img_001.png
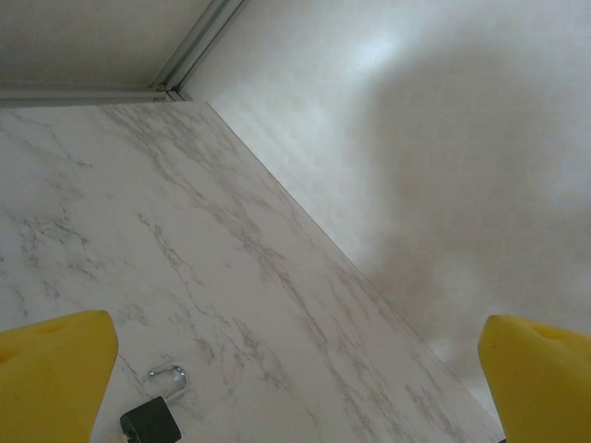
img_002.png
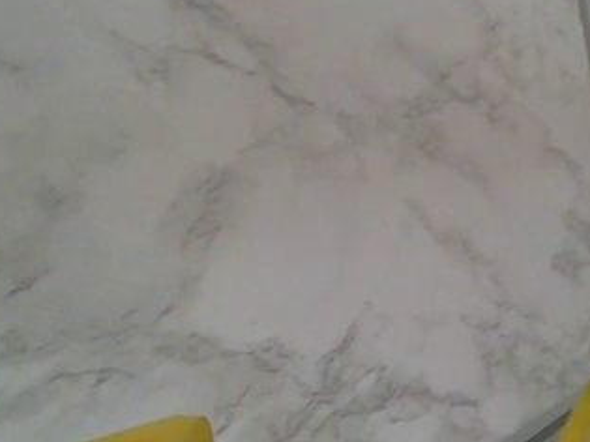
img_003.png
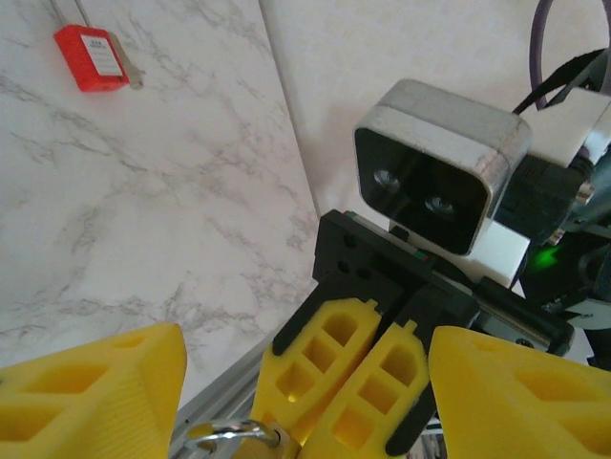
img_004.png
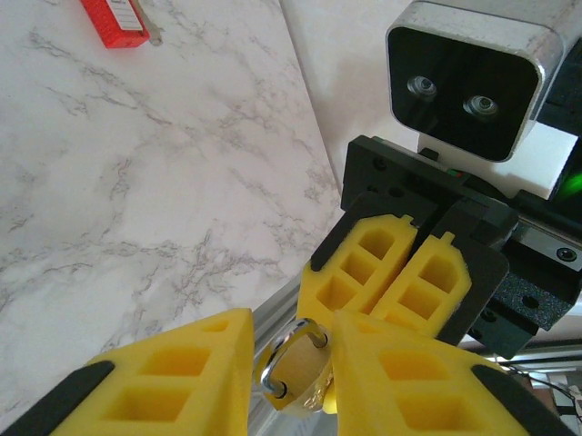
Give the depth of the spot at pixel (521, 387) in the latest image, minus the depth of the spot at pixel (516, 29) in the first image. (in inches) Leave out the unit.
-17
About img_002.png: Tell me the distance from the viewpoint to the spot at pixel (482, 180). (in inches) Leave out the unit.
19
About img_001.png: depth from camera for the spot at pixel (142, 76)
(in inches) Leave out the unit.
22
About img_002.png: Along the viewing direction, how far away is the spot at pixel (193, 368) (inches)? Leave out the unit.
11
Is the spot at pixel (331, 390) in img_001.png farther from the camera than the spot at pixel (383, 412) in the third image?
Yes
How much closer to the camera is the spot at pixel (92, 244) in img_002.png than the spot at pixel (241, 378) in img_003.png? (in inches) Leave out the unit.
5
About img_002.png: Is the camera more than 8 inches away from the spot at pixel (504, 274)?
Yes
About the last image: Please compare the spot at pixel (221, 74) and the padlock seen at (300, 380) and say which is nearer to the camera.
padlock seen at (300, 380)
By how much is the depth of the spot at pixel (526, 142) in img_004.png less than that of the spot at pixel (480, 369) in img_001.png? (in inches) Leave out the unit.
22
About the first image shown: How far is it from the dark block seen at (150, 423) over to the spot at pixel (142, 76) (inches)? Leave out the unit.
20
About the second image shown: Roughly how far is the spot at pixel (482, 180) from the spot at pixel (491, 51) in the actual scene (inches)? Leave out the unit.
4
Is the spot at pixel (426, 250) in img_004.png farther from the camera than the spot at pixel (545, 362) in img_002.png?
No
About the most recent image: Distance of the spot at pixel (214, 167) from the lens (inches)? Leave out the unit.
15
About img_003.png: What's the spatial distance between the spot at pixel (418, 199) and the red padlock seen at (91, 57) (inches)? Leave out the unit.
12
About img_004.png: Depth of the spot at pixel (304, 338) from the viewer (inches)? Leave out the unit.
4
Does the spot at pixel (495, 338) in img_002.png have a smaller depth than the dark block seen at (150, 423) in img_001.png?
No
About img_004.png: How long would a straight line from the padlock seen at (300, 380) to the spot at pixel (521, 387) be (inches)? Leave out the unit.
2
